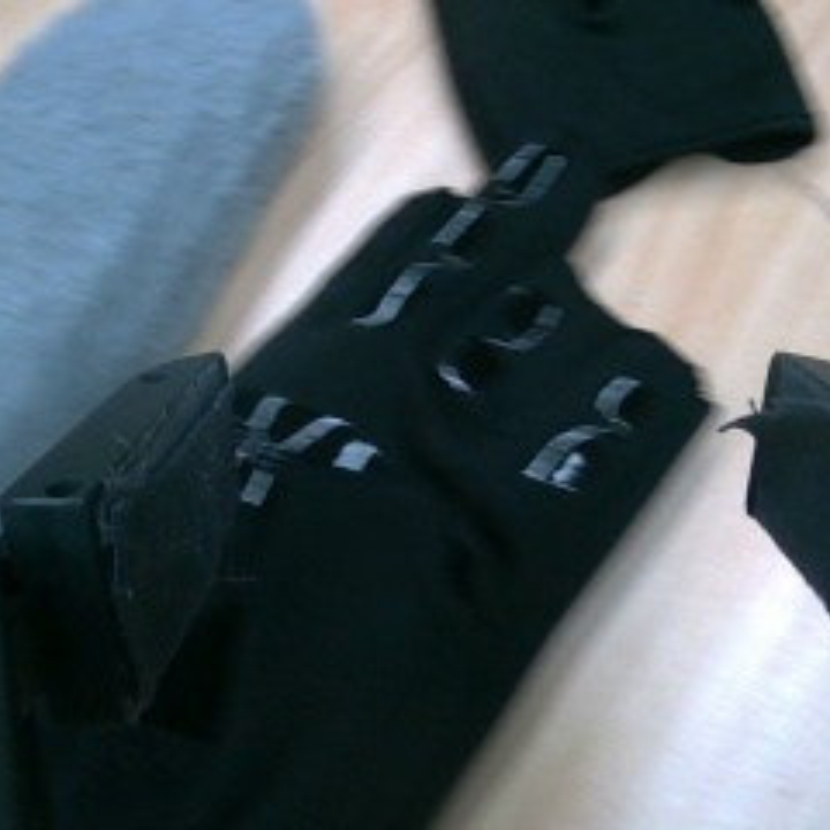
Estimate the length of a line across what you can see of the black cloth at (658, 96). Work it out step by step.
True size ~ 9.3 cm
Edge pixels: (461, 96), (800, 96)
Apparent size = 800 - 461 = 339 px
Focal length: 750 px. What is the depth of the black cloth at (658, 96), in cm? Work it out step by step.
Distance from the camera = focal length * true size / apparent size = 750 * 9.3 / 339 = 20.6 cm
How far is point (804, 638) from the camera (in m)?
0.160
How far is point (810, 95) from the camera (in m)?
0.221
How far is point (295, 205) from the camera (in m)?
0.206
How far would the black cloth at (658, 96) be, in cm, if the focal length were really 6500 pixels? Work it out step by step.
Distance from the camera = focal length * true size / apparent size = 6500 * 9.3 / 339 = 178.3 cm
